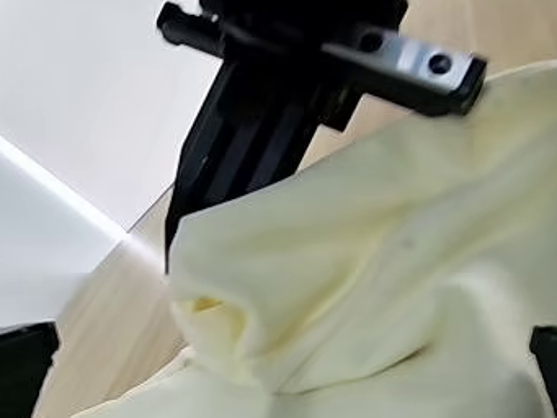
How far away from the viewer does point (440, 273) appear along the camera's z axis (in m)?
0.14

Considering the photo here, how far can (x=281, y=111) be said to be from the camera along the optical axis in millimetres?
176

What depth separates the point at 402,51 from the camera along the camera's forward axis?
0.15 m

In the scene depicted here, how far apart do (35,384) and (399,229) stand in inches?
4.39

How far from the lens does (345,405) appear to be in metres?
0.16

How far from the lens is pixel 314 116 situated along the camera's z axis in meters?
0.18

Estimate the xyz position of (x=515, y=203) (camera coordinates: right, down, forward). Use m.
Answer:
(0.063, -0.001, 0.131)

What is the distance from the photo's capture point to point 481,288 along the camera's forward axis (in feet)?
0.41

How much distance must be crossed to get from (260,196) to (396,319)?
0.195ft

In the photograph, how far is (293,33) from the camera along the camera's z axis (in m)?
0.16

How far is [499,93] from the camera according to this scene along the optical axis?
0.15 meters

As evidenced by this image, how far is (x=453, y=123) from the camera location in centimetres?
15.5

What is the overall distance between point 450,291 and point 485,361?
0.02m

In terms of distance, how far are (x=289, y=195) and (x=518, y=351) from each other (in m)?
0.08

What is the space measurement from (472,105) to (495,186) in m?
0.03

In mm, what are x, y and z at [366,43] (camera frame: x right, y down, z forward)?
(27, -49, 158)

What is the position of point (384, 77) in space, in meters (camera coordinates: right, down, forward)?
(0.032, -0.039, 0.153)
